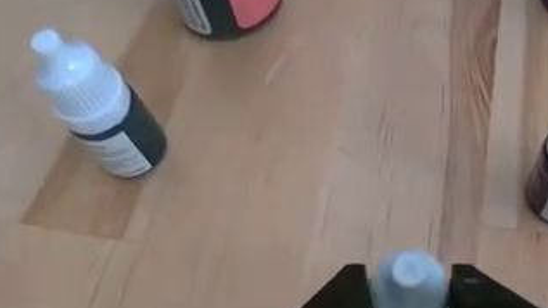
Seen from the camera, the spot at pixel 379,137 lies at a depth of 15.9 cm.
The camera depth at the spot at pixel 306,14 is 18.7 cm.
The distance between the lens and the spot at pixel 420,156 is 15.3 cm.
The distance from the camera to the spot at pixel 474,151 comes out to 15.1 cm.
The distance from the camera to the spot at pixel 7,175 comes out to 17.7 cm.
Judging by eye, the spot at pixel 313,255 is 14.5 cm from the camera.
